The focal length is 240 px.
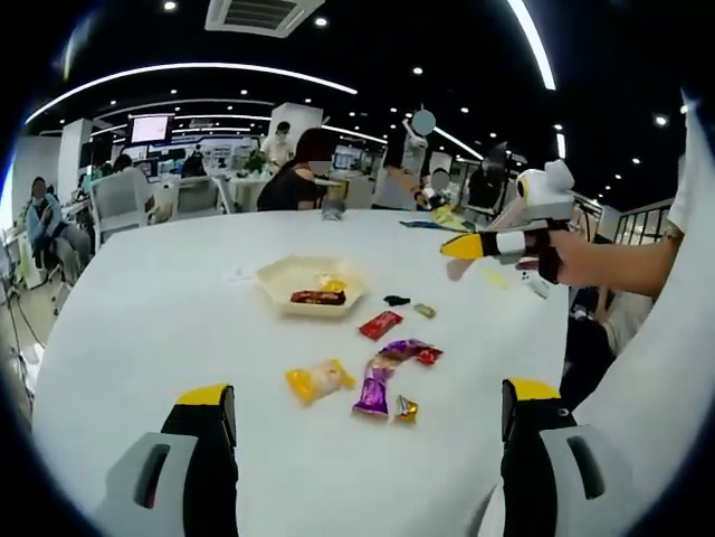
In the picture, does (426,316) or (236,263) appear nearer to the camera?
(426,316)

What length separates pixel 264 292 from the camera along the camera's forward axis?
0.42m

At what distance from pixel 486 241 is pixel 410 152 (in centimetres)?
139.7

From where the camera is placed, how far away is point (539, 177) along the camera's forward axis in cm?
21.1

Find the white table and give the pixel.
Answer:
(145, 324)

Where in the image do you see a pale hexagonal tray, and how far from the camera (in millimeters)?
(270, 280), 440 millimeters

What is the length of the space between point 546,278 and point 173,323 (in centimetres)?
55.1

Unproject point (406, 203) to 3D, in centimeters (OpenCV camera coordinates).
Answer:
(29.2, -49.8, 158.0)

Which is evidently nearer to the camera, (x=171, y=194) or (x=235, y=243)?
(x=235, y=243)

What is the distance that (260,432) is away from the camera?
182mm

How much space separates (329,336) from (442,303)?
0.27 m

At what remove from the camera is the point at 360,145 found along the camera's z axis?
513.0 centimetres

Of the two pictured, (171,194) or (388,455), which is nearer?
(388,455)

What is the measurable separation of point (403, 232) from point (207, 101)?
570.3 cm

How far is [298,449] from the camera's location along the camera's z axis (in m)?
0.18

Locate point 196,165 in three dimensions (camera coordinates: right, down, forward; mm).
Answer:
(-1256, -819, 1301)

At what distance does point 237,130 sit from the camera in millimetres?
4596

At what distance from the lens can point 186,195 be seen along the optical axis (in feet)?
4.14

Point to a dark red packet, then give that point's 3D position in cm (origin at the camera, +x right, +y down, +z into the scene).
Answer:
[316, 298], at (-8.1, 4.0, 40.0)

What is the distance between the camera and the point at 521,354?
0.35 m
